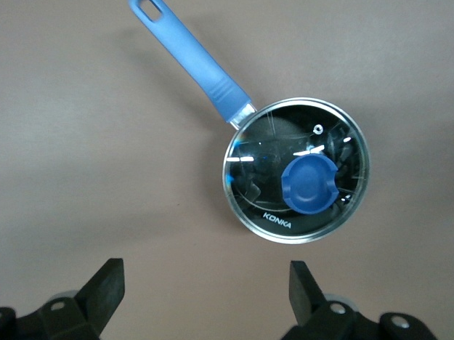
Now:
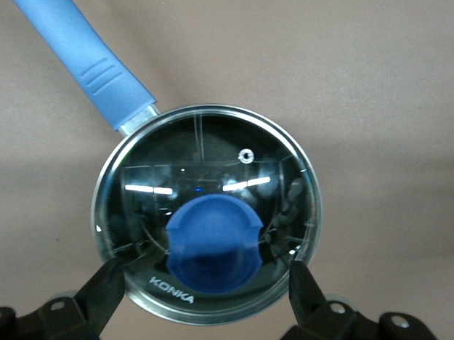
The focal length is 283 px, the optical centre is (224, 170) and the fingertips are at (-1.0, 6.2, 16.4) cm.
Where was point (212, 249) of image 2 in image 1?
[307, 187]
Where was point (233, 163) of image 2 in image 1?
[310, 135]
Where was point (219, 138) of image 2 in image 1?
[298, 119]
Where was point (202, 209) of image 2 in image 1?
[300, 163]
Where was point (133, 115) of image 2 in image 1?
[239, 111]
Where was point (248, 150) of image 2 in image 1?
[319, 125]
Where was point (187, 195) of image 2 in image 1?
[286, 158]
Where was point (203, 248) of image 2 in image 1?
[302, 187]
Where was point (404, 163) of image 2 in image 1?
[427, 121]
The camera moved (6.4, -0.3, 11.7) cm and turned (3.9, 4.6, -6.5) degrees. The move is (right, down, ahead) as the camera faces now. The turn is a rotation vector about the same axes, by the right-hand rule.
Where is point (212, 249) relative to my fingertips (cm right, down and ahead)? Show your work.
Same point in image 1: (307, 187)
Lens distortion: small
With the camera's turn undone = (307, 187) rotated by (-3.9, -4.6, 6.5) degrees = (280, 214)
Parallax in x = 280 - 212 = 68 px
Pixels from centre = 280 - 224 = 56 px
Depth = (focal length × move right - pixels from centre × move ahead) / parallax = (283 × 6.4 - 56 × 11.7) / 68 = (1811.2 - 655.2) / 68 = 1156 / 68 = 17.0 cm
Right of the camera = (x - centre x) × depth / focal length = (212 - 224) × 17.0 / 283 = -0.7 cm
Down from the camera = (y - centre y) × depth / focal length = (249 - 170) × 17.0 / 283 = 4.7 cm
Offset = (right, down, depth) - fingertips = (-0.7, 4.7, 17.0) - (-1.0, 6.2, 16.4) = (0.3, -1.5, 0.6) cm
If I closed now, would that point be between the fingertips? maybe
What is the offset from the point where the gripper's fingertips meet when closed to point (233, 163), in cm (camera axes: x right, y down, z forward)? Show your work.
Same point in image 1: (310, 135)
Lens distortion: small
With the camera's turn undone = (310, 135) rotated by (-3.9, -4.6, 6.5) degrees = (288, 163)
Parallax in x = 288 - 233 = 55 px
Pixels from centre = 288 - 224 = 64 px
Depth = (focal length × move right - pixels from centre × move ahead) / parallax = (283 × 6.4 - 64 × 11.7) / 55 = (1811.2 - 748.8) / 55 = 1062.4 / 55 = 19.3 cm
Right of the camera = (x - centre x) × depth / focal length = (233 - 224) × 19.3 / 283 = 0.6 cm
Down from the camera = (y - centre y) × depth / focal length = (163 - 170) × 19.3 / 283 = -0.5 cm
Offset = (right, down, depth) - fingertips = (0.6, -0.5, 19.3) - (-1.0, 6.2, 16.4) = (1.6, -6.7, 2.9) cm
If I closed now, would that point be between the fingertips? no
